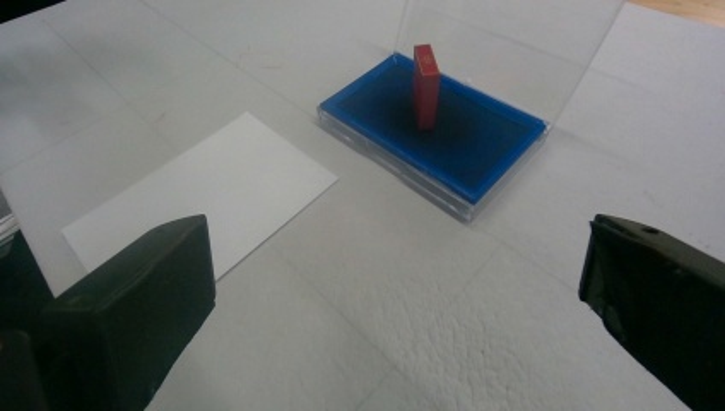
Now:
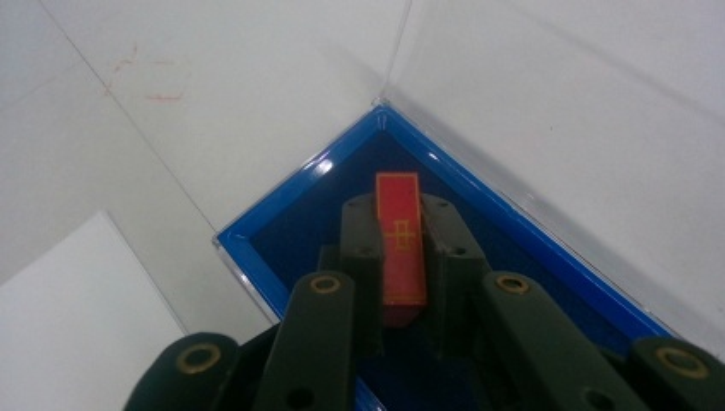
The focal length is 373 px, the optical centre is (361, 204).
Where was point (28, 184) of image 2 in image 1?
[199, 106]
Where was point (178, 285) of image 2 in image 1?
[295, 136]
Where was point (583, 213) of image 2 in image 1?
[497, 96]
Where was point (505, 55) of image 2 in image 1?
[453, 40]
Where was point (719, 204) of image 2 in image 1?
[559, 89]
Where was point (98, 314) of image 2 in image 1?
[253, 150]
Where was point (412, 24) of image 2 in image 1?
[404, 30]
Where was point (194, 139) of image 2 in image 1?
[291, 82]
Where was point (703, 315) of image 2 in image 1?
[553, 126]
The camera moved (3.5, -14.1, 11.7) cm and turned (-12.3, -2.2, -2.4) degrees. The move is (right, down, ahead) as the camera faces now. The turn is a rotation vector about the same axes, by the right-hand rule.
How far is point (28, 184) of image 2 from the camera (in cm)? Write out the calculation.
Same point in image 1: (199, 106)
Lens distortion: small
With the camera's turn undone = (199, 106) rotated by (12.3, 2.2, 2.4) degrees = (209, 9)
Shift in x = 209 - 28 = 181 px
Pixels from centre = 209 - 361 = -152 px
Depth = (focal length * move right - pixels from centre * move ahead) / shift = (373 * 3.5 - (-152) * 11.7) / 181 = (1305.5 - (-1778.4)) / 181 = 3083.9 / 181 = 17.0 cm
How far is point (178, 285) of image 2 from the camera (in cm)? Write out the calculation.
Same point in image 1: (295, 136)
Lens distortion: small
With the camera's turn undone = (295, 136) rotated by (12.3, 2.2, 2.4) degrees = (311, 47)
Shift in y = 47 - 285 = -238 px
Pixels from centre = 47 - 204 = -157 px
Depth = (focal length * move down - pixels from centre * move ahead) / shift = (373 * (-14.1) - (-157) * 11.7) / (-238) = (-5259.3 - (-1836.9)) / (-238) = -3422.4 / (-238) = 14.4 cm
